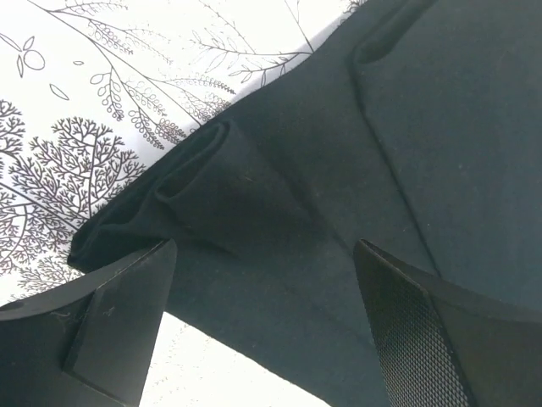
Q1. Compute the depth of point x=301, y=59 in camera coordinates. Give it in inches. Return JSON.
A1. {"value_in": 5.1}

Q2. Say whether point x=119, y=250 is located less than 2 inches from the camera that shot this. Return JSON.
A2. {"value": false}

Q3. Please report the distance between the lens and point x=145, y=158. Give it in inches. Return JSON.
A3. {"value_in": 5.1}

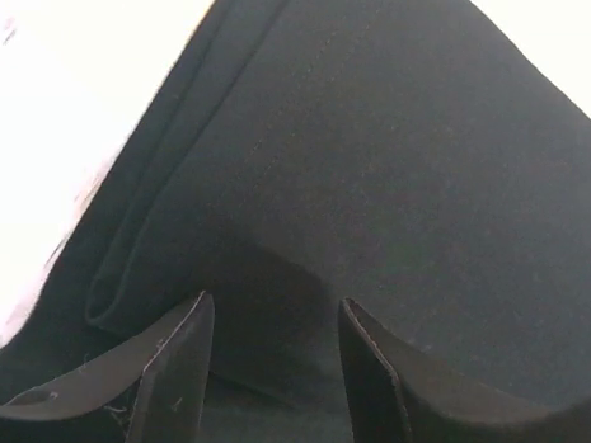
Q4. Compute the depth of point x=465, y=99 in camera coordinates. Give it in inches. Return JSON.
A4. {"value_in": 6.5}

Q5. Say whether point x=123, y=140 is located less than 2 inches from the camera that shot this. Return JSON.
A5. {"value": false}

Q6. Please report the distance between the lens and point x=253, y=3. Give it in inches. Return JSON.
A6. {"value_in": 5.6}

